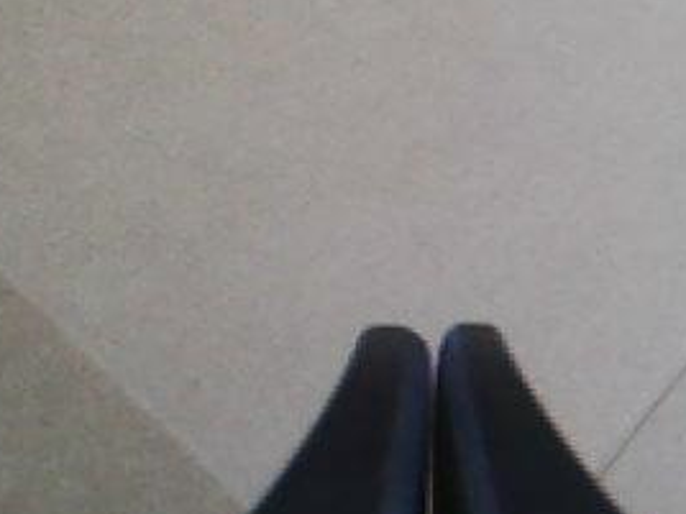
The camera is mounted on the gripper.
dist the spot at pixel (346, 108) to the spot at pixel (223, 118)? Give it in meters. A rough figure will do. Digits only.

0.03

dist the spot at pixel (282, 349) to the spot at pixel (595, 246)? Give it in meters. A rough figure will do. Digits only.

0.07

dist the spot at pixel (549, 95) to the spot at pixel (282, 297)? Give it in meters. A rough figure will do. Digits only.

0.07

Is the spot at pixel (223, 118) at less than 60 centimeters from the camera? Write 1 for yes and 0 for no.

1

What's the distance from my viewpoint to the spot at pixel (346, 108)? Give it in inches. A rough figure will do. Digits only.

11

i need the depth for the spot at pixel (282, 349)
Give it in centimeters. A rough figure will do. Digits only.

26

